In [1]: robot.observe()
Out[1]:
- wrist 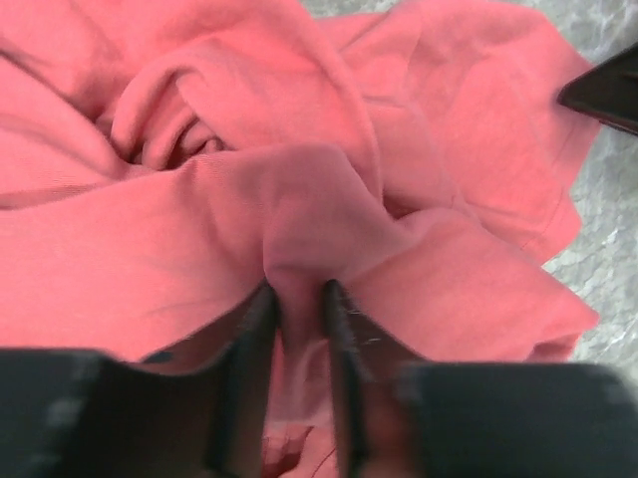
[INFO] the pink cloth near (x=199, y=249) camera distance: 14.6 cm.
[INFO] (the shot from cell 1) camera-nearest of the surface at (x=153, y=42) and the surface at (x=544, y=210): The surface at (x=153, y=42).
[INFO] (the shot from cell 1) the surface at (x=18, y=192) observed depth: 14.9 cm.
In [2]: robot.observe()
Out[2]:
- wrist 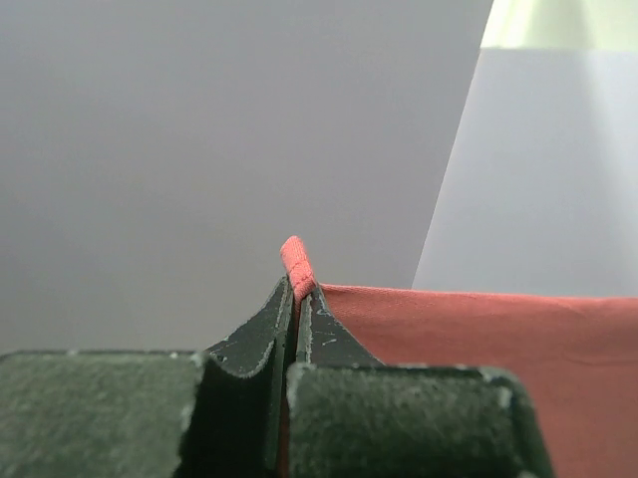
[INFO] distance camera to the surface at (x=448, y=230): 111.8 cm.
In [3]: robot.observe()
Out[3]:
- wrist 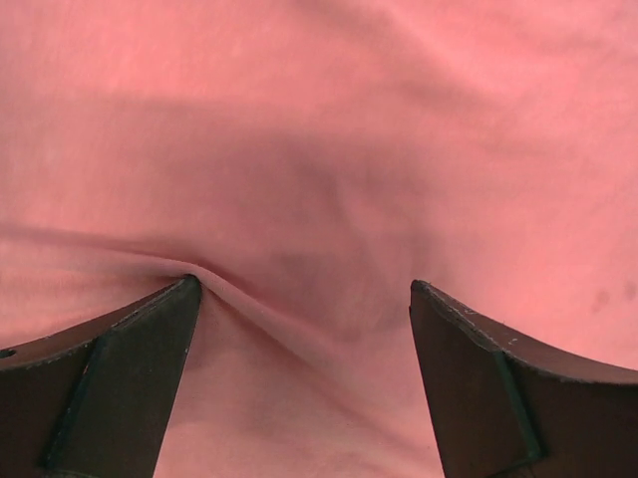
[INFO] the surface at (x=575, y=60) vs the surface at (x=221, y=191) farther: The surface at (x=575, y=60).
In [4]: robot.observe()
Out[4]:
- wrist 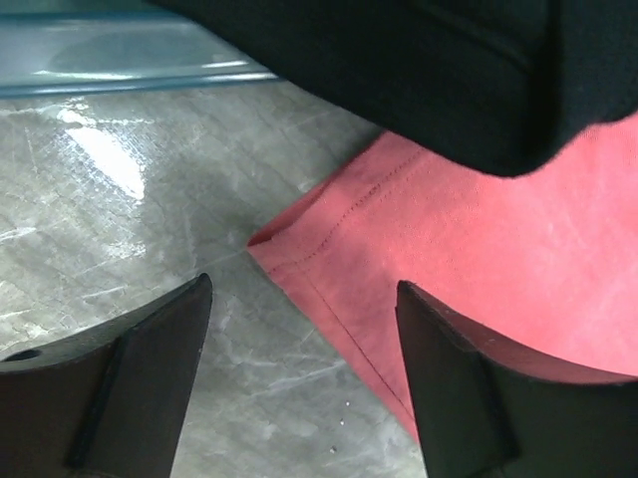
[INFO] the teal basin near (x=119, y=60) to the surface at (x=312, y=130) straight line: 8.7 cm.
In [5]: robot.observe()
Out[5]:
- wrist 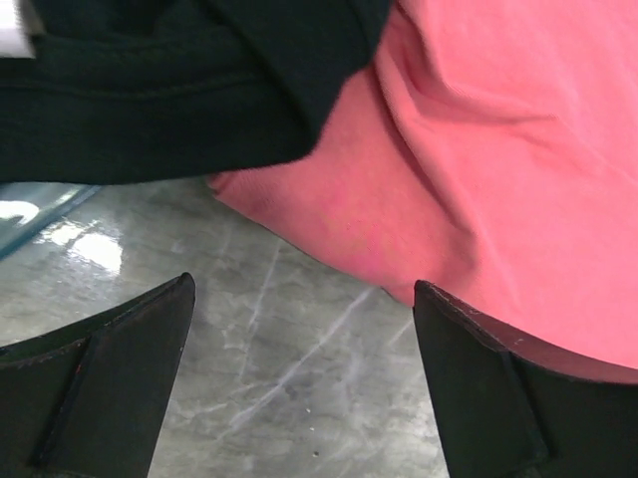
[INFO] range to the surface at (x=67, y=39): 7.0 cm.
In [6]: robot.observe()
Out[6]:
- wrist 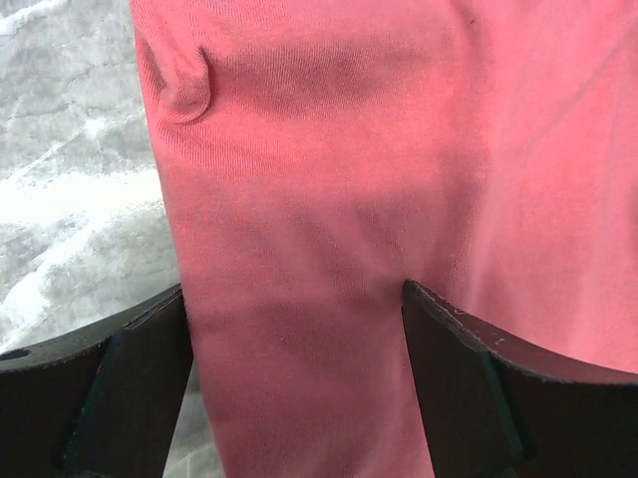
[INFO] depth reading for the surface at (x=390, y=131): 14.1 cm.
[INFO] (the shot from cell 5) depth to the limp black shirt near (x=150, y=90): 6.9 cm.
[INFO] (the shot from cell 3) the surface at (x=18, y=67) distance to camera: 12.2 cm.
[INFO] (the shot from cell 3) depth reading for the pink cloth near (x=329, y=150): 15.8 cm.
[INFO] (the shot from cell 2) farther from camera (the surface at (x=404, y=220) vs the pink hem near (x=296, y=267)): The surface at (x=404, y=220).
